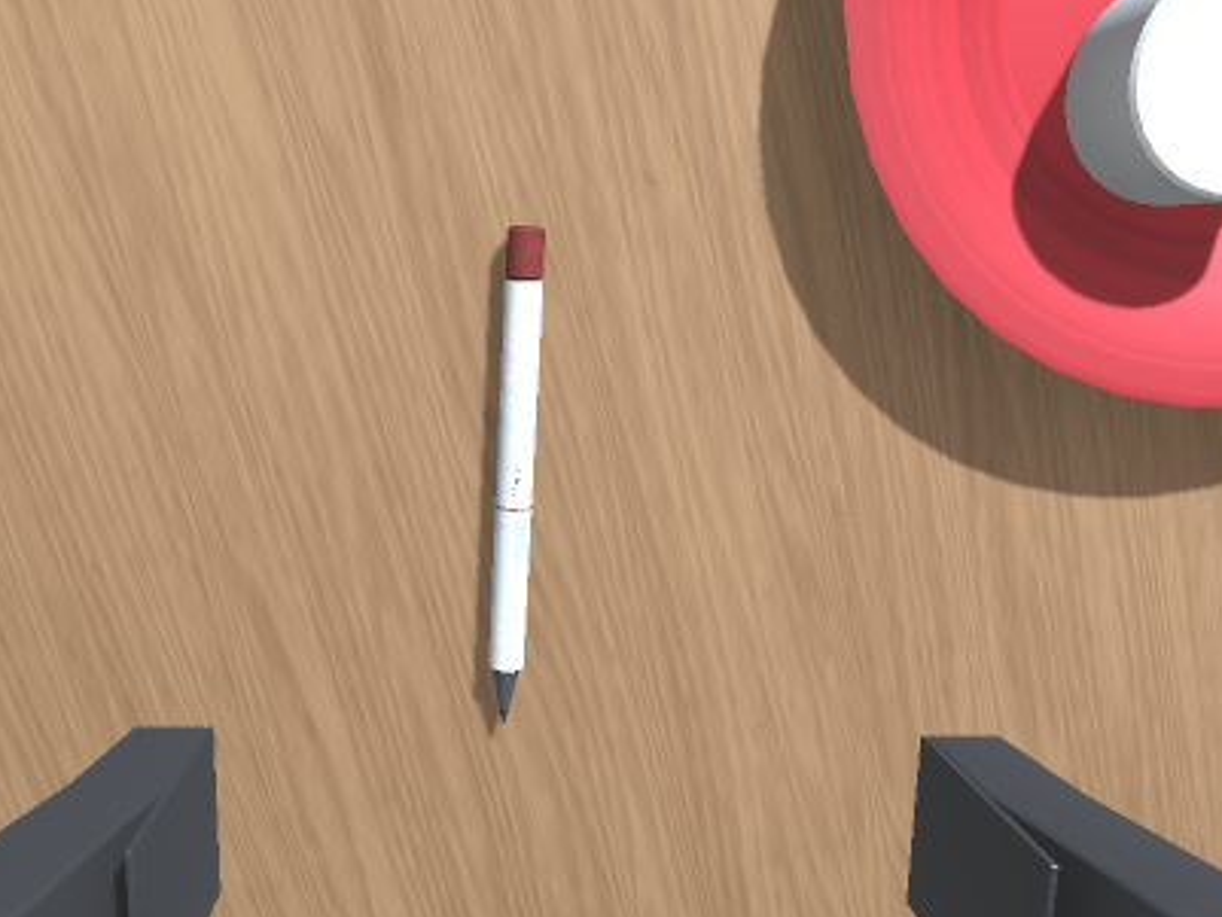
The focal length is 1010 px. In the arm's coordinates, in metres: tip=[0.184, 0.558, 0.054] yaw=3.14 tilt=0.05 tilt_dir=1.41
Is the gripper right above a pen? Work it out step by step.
Pen: at (516, 455)
Going straight down, the gripper lands at: (528, 514)
Error right in the image ≈ -0.004 m
Error up in the image ≈ 0.017 m
Image right, in the arm's axes = (cos(yaw), sin(yaw)) = (cos(3.14), sin(3.14)) = (-1.000, 0.002)
Image up, in the arm's axes = (-sin(yaw), cos(yaw)) = (-0.002, -1.000)
Move = error right * image right + error up * image up = -0.004 * (-1.000, 0.002) + 0.017 * (-0.002, -1.000) = (0.004, -0.017) m
Target = tip + move = (0.184, 0.558) + (0.004, -0.017) = (0.188, 0.541) m
Length of the move = sqrt(0.004^2 + (-0.017)^2) = 0.017 m
Lined up (within 0.02 m)? 0.017 < 0.02, so yes
